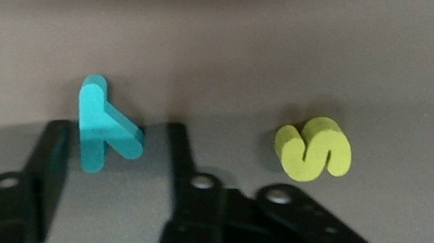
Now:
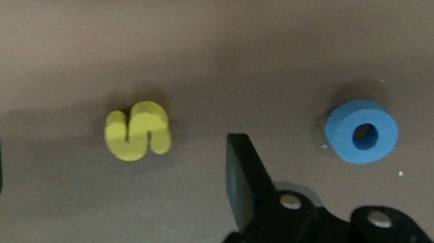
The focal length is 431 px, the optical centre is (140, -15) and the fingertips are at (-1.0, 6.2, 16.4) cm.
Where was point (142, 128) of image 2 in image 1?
[322, 147]
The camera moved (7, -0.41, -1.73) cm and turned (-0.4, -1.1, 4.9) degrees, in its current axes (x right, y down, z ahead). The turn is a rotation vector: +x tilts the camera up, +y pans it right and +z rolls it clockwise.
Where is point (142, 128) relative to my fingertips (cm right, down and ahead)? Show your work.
In image 1: (322, 147)
Lens distortion: small
With the camera's turn undone = (322, 147) rotated by (0.4, 1.1, -4.9) degrees = (345, 128)
Parallax in x = 345 − 142 = 203 px
Pixels from centre = 345 − 140 = 205 px
Depth = (focal length × move right − pixels from centre × move ahead) / parallax = (431 × 7 − 205 × (-1.73)) / 203 = (3017 − (-354.65)) / 203 = 3371.65 / 203 = 16.6 cm
Right of the camera = (x − centre x) × depth / focal length = (142 − 140) × 16.6 / 431 = 0.1 cm
Down from the camera = (y − centre y) × depth / focal length = (128 − (-15)) × 16.6 / 431 = 5.5 cm
From the fingertips = (right, down, depth) − fingertips = (0.1, 5.5, 16.6) − (-1.0, 6.2, 16.4) = (1.1, -0.7, 0.2) cm
Would closing now pinch that exact spot? yes
